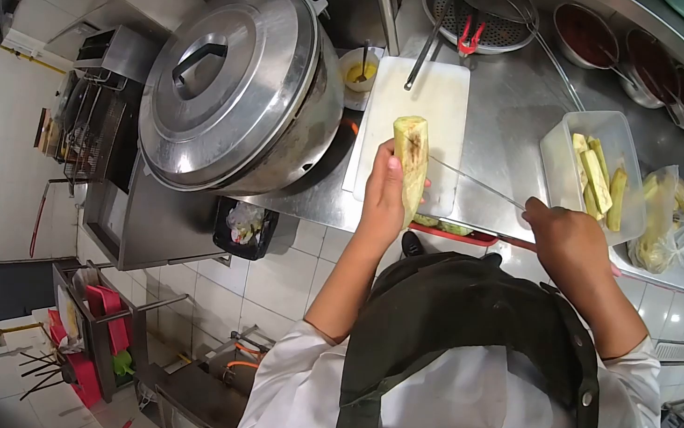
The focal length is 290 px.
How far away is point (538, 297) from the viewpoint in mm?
222

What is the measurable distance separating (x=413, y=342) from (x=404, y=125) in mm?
211

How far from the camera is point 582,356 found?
0.159 m

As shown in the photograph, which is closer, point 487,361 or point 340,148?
point 487,361

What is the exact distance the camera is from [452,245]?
1.271m

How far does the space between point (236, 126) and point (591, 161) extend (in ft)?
2.135

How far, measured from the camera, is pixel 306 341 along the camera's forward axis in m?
0.338

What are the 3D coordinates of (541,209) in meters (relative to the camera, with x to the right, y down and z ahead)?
(0.198, -0.004, 0.238)

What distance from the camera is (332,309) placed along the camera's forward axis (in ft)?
1.158

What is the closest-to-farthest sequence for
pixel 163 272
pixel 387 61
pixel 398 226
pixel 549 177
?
pixel 398 226 → pixel 549 177 → pixel 387 61 → pixel 163 272

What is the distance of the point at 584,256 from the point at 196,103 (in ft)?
2.099

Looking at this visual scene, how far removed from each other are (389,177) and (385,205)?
0.030 meters

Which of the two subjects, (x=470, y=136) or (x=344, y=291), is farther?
(x=470, y=136)

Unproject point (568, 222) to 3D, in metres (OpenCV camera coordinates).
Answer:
(0.214, 0.009, 0.212)

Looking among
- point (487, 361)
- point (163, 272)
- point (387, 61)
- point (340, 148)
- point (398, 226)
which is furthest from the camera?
point (163, 272)

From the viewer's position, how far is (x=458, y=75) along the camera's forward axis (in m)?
0.525

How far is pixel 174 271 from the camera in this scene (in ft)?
5.823

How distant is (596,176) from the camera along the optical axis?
0.374 meters

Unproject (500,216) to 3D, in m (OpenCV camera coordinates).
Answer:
(0.305, 0.005, 0.497)

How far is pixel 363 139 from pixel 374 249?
32.4 cm

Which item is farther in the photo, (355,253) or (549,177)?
(549,177)

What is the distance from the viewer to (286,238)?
1.503 metres

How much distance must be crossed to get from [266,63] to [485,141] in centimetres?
44.5
